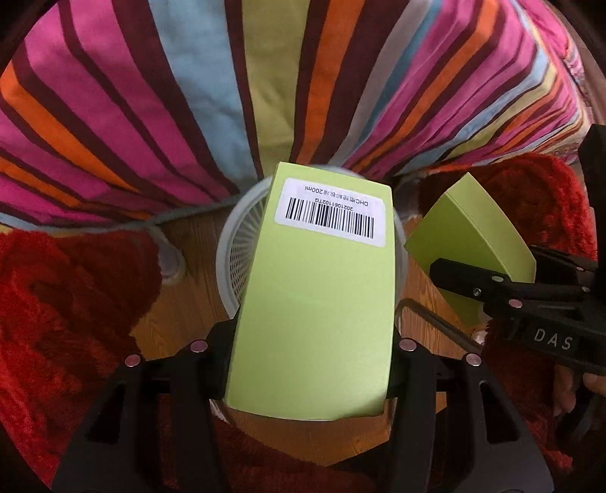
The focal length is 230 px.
Input: Before I go further, how long is the barcode label at 327,209? (Unit: centimetres) No need to be exact.
Output: 4
Input: Who's closer to the camera, the green box at 312,353 or the striped bedspread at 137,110?
Output: green box
